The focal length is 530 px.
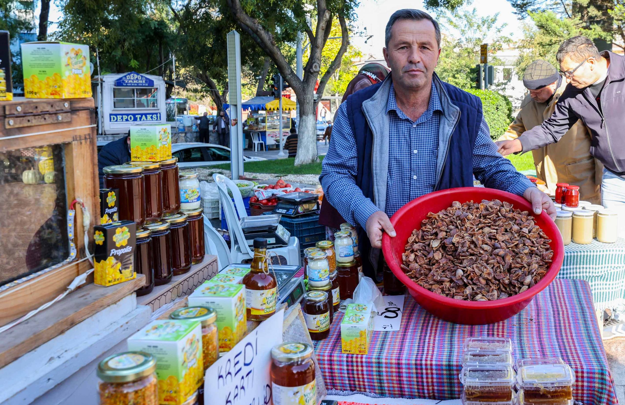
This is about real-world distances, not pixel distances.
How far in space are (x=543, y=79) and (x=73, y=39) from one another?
16.7 metres

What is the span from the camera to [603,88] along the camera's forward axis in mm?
4488

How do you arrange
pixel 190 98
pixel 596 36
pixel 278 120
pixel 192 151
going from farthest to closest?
pixel 190 98
pixel 278 120
pixel 596 36
pixel 192 151

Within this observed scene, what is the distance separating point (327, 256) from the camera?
2.32 metres

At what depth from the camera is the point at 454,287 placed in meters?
2.14

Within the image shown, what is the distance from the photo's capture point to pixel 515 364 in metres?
1.87

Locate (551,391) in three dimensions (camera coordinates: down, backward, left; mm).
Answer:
(614, -1735, -775)

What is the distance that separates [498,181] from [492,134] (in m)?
15.8

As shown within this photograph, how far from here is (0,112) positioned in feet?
4.99

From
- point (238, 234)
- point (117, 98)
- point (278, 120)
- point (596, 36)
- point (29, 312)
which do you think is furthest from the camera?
point (278, 120)

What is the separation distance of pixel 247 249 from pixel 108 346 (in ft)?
9.46

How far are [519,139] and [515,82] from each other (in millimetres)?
47625

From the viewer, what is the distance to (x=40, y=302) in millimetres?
1644

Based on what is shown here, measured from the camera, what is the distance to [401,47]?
8.57 ft

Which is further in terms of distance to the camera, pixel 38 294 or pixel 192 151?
pixel 192 151

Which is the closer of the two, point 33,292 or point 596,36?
point 33,292

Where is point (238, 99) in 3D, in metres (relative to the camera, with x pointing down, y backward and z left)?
(-1.98, -10.27, 1.42)

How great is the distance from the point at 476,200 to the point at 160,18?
2788cm

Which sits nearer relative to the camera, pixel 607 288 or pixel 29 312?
pixel 29 312

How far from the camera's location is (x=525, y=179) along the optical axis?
2.74 meters

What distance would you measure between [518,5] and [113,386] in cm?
2983

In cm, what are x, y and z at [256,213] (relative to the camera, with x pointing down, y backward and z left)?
(12, -581, 61)

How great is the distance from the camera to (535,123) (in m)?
6.16
